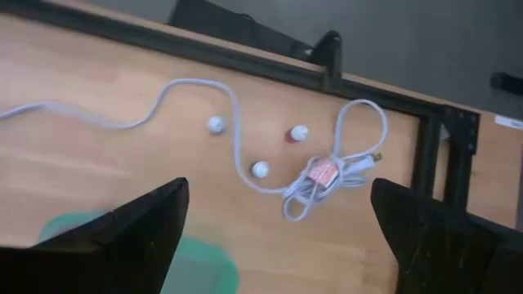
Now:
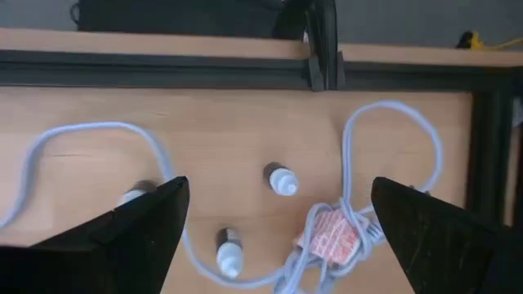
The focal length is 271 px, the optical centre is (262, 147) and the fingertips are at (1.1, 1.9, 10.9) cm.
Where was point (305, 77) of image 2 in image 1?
[320, 81]
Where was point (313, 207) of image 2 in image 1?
[312, 157]
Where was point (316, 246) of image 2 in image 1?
[312, 172]
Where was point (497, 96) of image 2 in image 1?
[431, 120]
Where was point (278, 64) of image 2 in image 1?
[307, 72]
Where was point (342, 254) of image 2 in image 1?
[327, 178]
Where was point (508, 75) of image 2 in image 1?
[438, 108]
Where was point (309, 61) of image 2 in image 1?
[324, 74]
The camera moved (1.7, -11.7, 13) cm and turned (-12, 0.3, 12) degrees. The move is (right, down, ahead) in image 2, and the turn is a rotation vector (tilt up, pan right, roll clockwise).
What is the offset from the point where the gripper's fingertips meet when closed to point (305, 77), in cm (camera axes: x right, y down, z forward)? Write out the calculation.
Match in image 1: (320, 81)
Lens distortion: small
With the camera's turn undone = (320, 81) rotated by (12, -0.3, -12) degrees = (301, 5)
Shift in y = 5 - 77 = -72 px
Pixels from centre = 5 - 147 = -142 px
Depth = (focal length × move down - pixels from centre × move ahead) / shift = (271 × (-11.7) - (-142) × 13) / (-72) = (-3170.7 - (-1846)) / (-72) = -1324.7 / (-72) = 18.4 cm
Right of the camera = (x - centre x) × depth / focal length = (305 - 262) × 18.4 / 271 = 2.9 cm
Down from the camera = (y - centre y) × depth / focal length = (77 - 147) × 18.4 / 271 = -4.8 cm
Offset = (right, down, depth) - fingertips = (2.9, -4.8, 18.4) - (1.1, 1.9, 10.9) = (1.8, -6.7, 7.5) cm
If I closed now, would that point be between the fingertips? no
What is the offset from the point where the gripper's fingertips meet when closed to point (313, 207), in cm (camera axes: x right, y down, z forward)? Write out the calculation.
Match in image 1: (312, 157)
Lens distortion: small
With the camera's turn undone = (312, 157) rotated by (12, -0.3, -12) degrees = (306, 89)
Shift in y = 89 - 207 = -118 px
Pixels from centre = 89 - 147 = -58 px
Depth = (focal length × move down - pixels from centre × move ahead) / shift = (271 × (-11.7) - (-58) × 13) / (-118) = (-3170.7 - (-754)) / (-118) = -2416.7 / (-118) = 20.5 cm
Right of the camera = (x - centre x) × depth / focal length = (313 - 262) × 20.5 / 271 = 3.9 cm
Down from the camera = (y - centre y) × depth / focal length = (207 - 147) × 20.5 / 271 = 4.5 cm
Offset = (right, down, depth) - fingertips = (3.9, 4.5, 20.5) - (1.1, 1.9, 10.9) = (2.8, 2.6, 9.6) cm
If I closed now, would that point be between the fingertips? no
